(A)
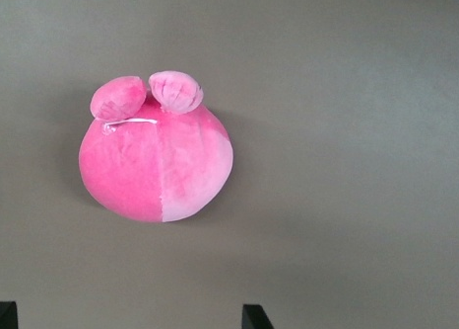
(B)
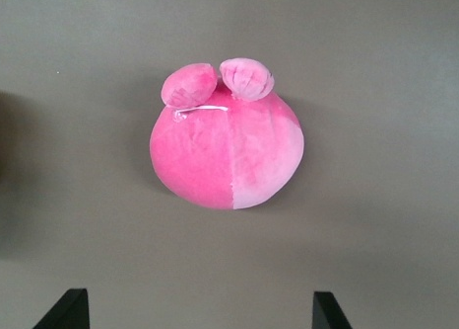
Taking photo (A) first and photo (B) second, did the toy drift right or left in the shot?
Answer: right
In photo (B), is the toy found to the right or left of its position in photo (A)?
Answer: right
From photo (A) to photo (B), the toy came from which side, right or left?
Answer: left
